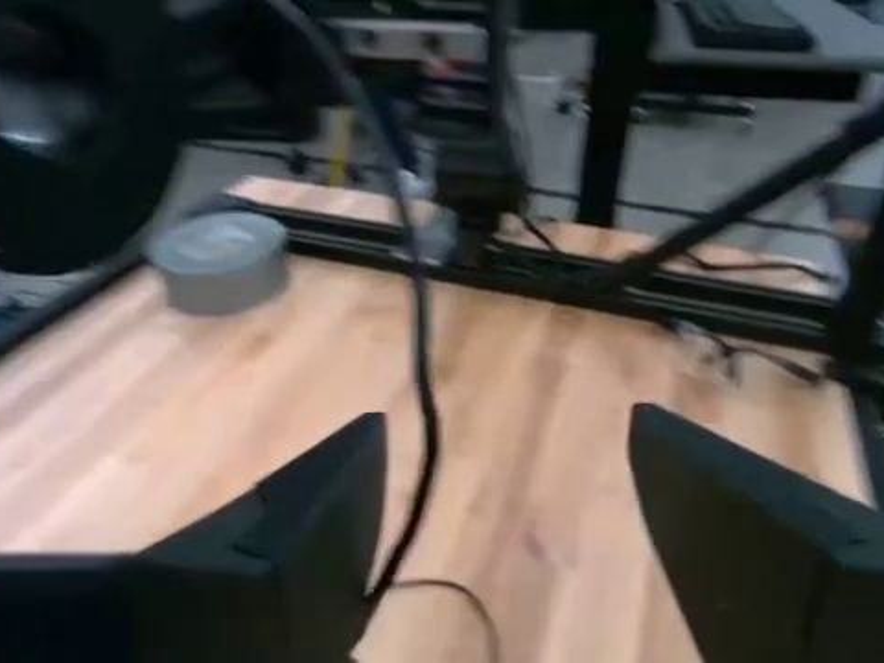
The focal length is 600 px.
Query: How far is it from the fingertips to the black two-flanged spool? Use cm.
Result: 11.8 cm
